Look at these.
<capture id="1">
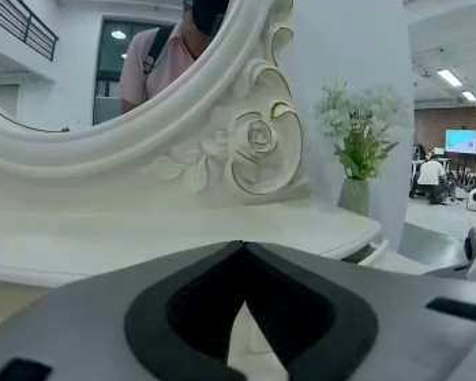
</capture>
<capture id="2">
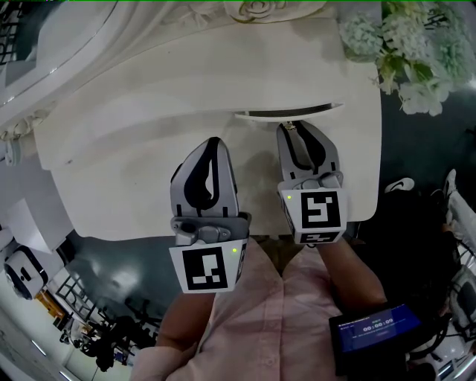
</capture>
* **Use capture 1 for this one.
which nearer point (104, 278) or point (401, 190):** point (104, 278)
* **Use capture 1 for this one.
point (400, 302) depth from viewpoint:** 5.5 cm
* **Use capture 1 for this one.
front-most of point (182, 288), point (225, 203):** point (182, 288)
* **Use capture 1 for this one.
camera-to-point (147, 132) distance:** 20.7 cm
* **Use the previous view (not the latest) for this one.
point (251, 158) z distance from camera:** 25.5 cm
